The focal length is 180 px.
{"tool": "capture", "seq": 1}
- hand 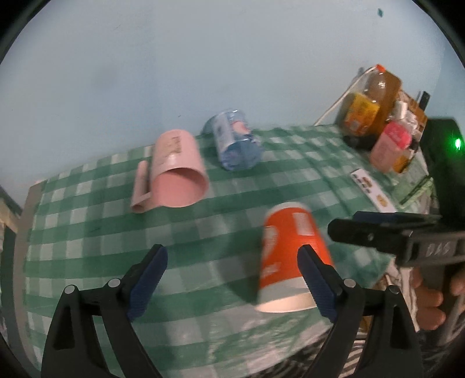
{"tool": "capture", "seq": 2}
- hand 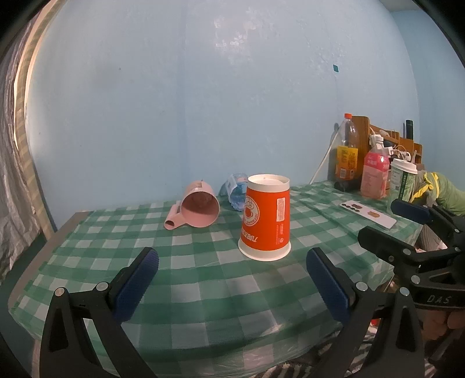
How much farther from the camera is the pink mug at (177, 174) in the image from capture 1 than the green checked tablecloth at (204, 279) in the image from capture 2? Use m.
0.06
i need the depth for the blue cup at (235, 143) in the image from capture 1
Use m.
0.25
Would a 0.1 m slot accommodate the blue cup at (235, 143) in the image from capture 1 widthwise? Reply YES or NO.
YES
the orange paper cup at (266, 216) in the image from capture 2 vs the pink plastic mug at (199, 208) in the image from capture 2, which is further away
pink plastic mug
